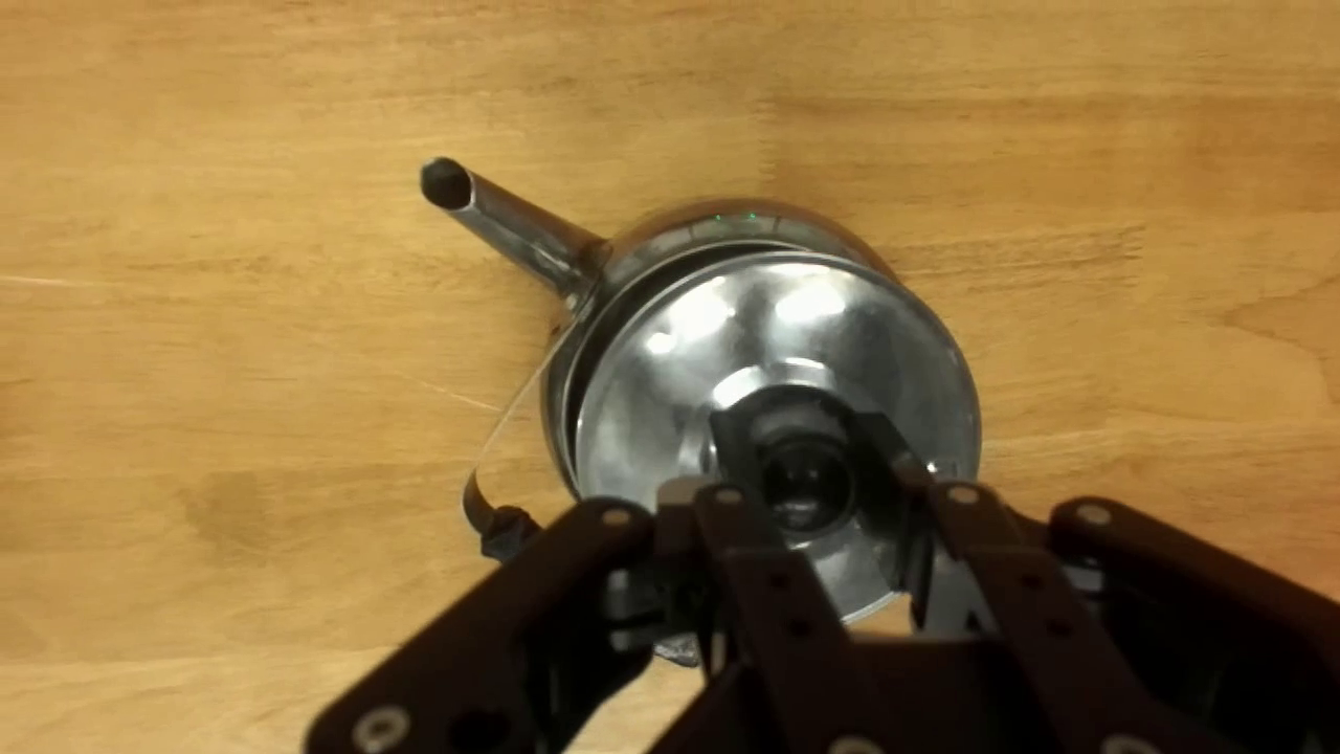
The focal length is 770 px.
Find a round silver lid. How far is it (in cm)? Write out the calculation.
Location: (783, 317)
Opposite edges: (586, 390), (960, 356)
Size in pixels = sqrt((960 - 586)^2 + (390 - 356)^2) = 376 px
Real size: about 8.3 cm
Depth = focal length * real size / size in pixels = 770 * 8.3 / 376 = 17.0 cm
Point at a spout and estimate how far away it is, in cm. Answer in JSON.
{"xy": [537, 239], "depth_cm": 19.8}
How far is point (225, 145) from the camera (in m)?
0.245
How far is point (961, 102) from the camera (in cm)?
24.8
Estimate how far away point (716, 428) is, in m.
0.158
